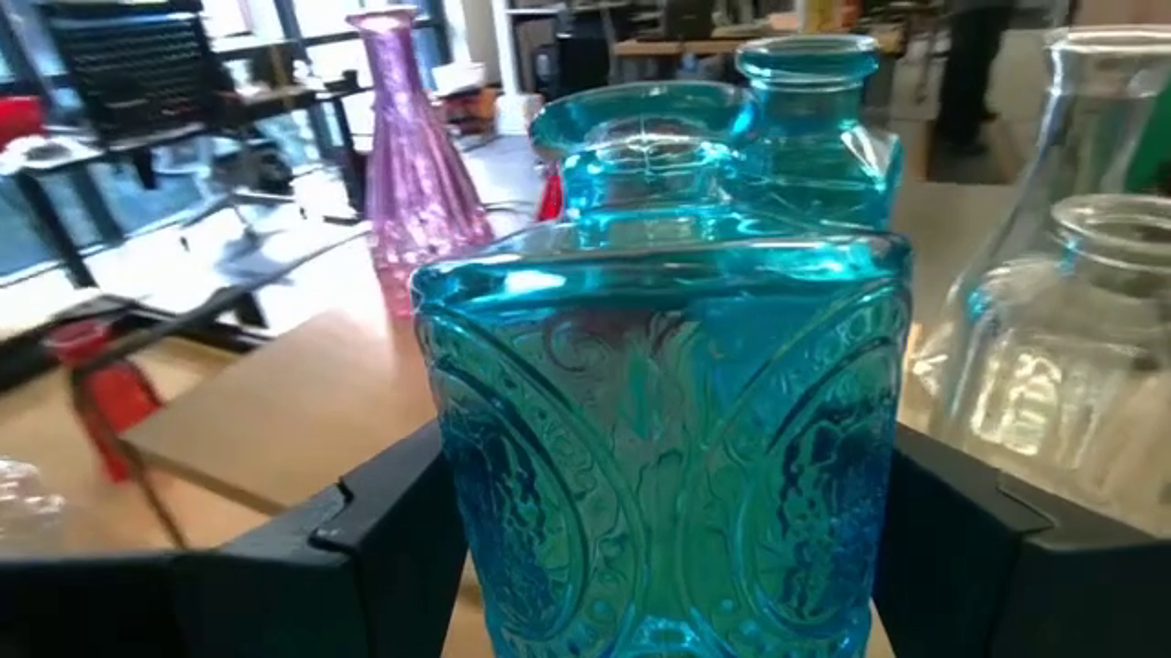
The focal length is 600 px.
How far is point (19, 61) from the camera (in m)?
2.520
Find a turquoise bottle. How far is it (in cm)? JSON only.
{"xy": [661, 340], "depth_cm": 6.4}
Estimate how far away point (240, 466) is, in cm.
22.8
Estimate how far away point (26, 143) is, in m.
1.956
